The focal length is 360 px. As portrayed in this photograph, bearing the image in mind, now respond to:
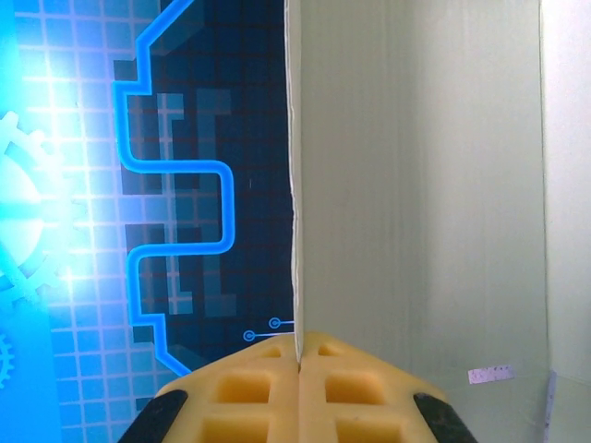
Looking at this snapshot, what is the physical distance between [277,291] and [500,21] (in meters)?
0.459

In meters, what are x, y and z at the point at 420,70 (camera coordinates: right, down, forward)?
(0.042, -0.050, 0.119)

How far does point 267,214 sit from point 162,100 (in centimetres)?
20.9

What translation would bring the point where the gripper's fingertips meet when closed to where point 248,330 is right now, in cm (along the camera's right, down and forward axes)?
(-7.1, 13.1, 44.8)

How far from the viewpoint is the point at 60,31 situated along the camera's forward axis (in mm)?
450

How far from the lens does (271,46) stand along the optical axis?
1.585ft

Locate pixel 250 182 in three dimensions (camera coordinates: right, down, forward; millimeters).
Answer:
(-63, -55, 508)

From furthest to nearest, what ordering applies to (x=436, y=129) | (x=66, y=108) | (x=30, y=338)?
(x=30, y=338) → (x=66, y=108) → (x=436, y=129)

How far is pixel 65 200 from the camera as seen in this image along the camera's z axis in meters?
0.480

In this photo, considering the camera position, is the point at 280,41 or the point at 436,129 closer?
the point at 436,129

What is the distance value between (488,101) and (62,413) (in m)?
0.658

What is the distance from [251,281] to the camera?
0.530m

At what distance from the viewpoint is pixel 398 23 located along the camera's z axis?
11.8 centimetres

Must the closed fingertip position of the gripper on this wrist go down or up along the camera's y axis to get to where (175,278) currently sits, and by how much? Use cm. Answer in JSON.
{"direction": "down", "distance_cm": 4.8}

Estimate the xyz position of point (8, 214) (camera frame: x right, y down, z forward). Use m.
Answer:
(-0.382, -0.009, 0.474)

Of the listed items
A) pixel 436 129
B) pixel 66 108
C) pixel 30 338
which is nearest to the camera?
pixel 436 129

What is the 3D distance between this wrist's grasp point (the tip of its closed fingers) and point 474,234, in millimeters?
74

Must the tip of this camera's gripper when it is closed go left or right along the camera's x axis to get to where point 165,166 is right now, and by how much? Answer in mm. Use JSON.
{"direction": "left", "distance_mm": 179}

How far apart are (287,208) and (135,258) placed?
0.226 m

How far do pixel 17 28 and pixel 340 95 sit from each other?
527 millimetres

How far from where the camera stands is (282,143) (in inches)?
19.89

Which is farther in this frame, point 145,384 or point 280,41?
point 145,384

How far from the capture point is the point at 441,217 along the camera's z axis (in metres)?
0.121

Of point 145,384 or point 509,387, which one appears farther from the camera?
point 145,384

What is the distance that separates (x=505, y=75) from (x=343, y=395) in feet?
0.394

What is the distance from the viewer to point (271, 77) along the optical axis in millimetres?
490

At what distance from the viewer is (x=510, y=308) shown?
0.419ft
